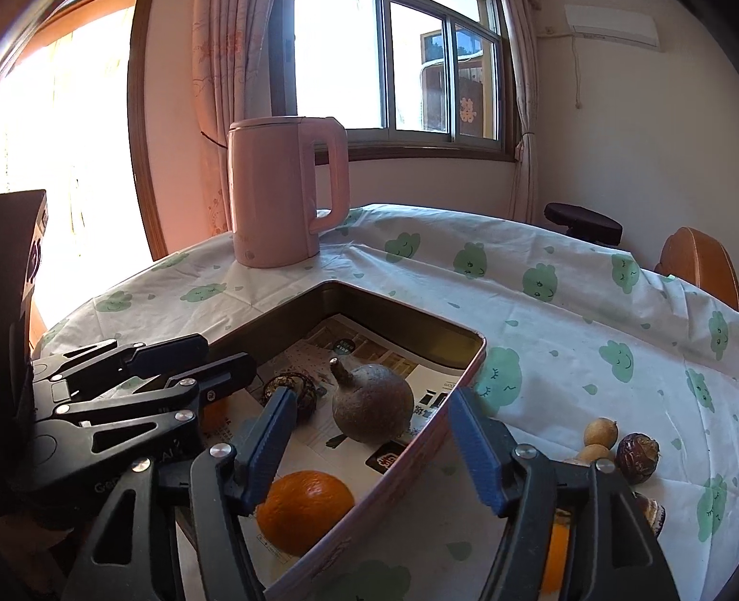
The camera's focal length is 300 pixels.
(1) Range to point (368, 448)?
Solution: Approx. 16.1 cm.
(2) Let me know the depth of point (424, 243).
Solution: Approx. 38.9 cm.
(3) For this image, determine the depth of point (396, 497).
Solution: Approx. 12.2 cm.
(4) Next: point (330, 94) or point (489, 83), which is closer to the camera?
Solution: Point (330, 94).
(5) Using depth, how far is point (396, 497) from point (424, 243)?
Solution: Approx. 32.5 cm.
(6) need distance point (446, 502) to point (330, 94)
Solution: Approx. 144.0 cm.
